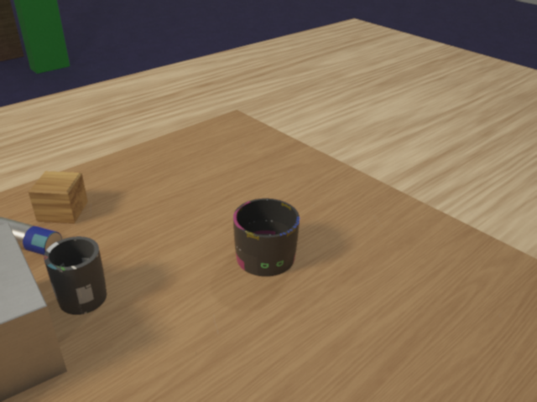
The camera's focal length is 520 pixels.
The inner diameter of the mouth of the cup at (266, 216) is 41 mm.
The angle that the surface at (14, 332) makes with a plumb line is 0 degrees.
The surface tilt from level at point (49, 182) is 0 degrees.
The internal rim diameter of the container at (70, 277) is 26 mm.
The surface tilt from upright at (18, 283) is 90 degrees.
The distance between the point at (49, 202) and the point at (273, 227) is 168 mm.
